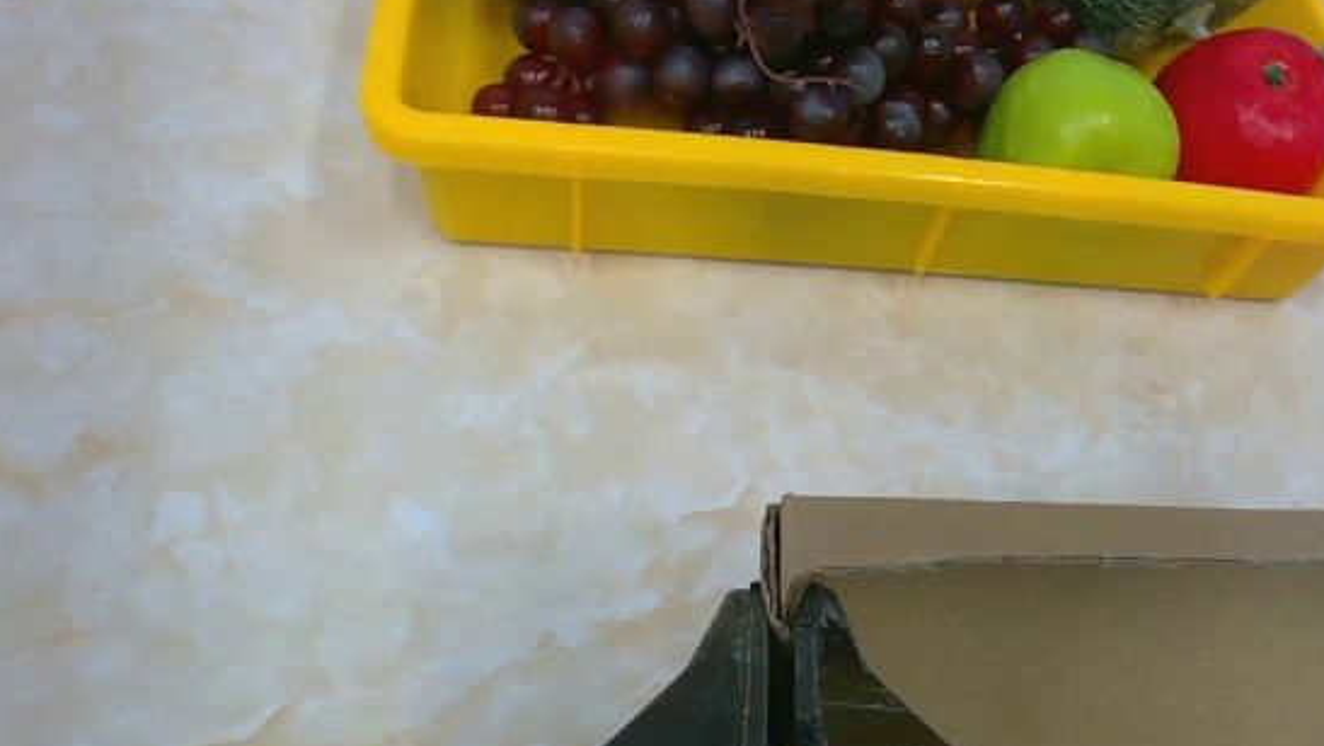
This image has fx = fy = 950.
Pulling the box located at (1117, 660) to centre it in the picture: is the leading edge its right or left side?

Left

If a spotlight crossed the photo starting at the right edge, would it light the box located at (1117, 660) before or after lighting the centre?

Before

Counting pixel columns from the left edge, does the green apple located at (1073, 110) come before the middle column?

No

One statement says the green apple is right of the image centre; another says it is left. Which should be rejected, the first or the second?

The second

